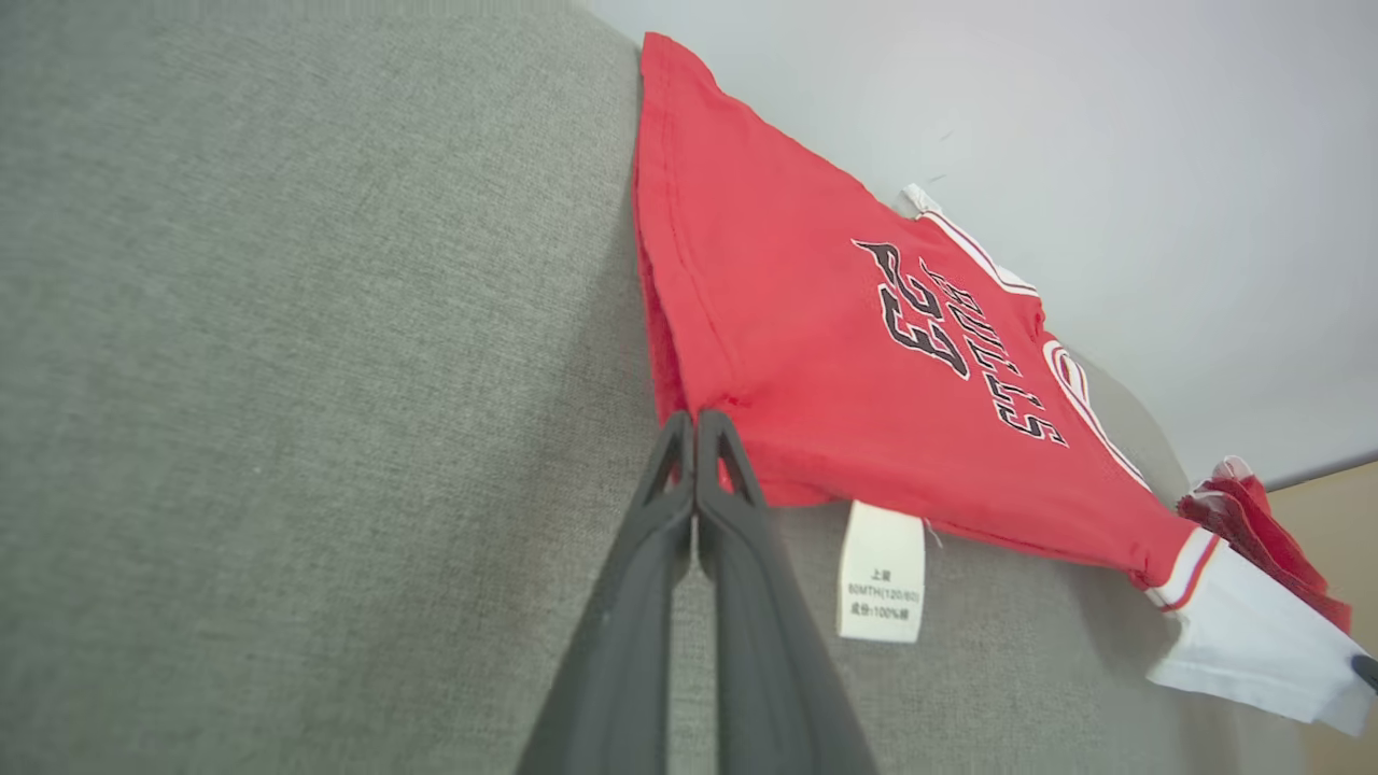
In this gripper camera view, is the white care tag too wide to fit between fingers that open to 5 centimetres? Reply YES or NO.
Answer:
NO
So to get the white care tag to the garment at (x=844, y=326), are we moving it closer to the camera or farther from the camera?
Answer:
farther
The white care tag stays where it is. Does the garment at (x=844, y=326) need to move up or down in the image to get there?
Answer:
down
